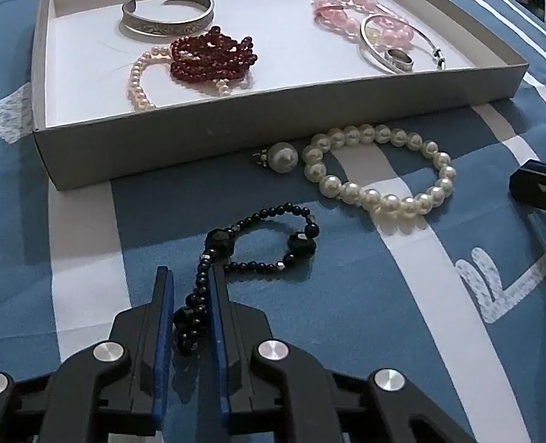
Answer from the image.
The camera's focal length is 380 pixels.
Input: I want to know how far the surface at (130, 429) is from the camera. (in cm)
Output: 6.2
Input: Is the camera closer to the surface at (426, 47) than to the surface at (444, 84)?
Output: No.
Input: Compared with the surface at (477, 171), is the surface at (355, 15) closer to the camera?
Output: No.
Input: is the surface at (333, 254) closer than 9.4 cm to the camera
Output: No.
